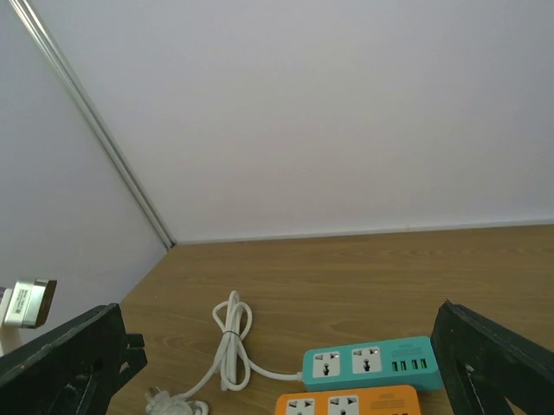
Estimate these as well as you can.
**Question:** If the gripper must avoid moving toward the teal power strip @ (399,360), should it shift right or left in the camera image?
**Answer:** Left

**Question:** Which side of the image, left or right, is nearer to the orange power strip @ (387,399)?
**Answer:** Right

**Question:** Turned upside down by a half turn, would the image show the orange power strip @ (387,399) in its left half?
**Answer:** Yes

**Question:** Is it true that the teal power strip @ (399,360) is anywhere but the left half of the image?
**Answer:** Yes

